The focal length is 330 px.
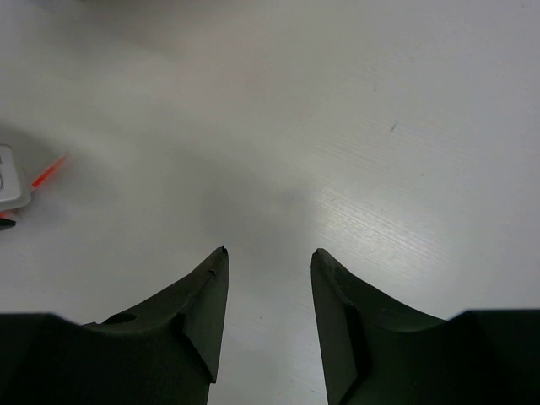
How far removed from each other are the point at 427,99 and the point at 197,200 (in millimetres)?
264

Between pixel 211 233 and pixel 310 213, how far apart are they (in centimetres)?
10.9

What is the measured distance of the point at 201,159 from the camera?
1.177 feet

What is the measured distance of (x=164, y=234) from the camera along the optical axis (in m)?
0.36

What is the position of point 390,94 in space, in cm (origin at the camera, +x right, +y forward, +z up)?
(11.9, 34.5, 11.8)

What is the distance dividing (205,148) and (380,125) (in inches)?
7.35

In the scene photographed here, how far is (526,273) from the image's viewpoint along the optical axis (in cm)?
34.1

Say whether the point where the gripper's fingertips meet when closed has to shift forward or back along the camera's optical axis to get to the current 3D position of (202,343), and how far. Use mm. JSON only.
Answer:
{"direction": "back", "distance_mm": 56}

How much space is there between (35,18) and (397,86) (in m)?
0.40

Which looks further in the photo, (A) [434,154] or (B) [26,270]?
(B) [26,270]

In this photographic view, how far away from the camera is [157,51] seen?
0.36 m

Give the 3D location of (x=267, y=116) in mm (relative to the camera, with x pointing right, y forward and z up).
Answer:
(-9, 353, 96)

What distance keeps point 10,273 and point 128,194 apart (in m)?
0.17

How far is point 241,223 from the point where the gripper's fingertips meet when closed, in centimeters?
21.2

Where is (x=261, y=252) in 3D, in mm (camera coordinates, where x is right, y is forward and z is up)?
(-16, 357, -49)

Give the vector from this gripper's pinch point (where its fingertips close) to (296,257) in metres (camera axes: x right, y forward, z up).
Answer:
(0.025, 0.206, -0.033)

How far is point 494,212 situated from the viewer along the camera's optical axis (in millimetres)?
341

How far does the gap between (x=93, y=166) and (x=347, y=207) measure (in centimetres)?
28.2

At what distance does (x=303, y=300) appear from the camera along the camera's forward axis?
1.167 feet

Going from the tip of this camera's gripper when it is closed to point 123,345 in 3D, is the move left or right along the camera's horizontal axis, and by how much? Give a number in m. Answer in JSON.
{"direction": "left", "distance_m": 0.018}

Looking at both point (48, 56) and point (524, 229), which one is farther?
point (48, 56)

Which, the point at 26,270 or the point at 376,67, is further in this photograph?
the point at 26,270

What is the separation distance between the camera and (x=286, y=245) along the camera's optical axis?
35.5cm

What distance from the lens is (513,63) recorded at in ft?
1.11

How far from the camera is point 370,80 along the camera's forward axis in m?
0.35
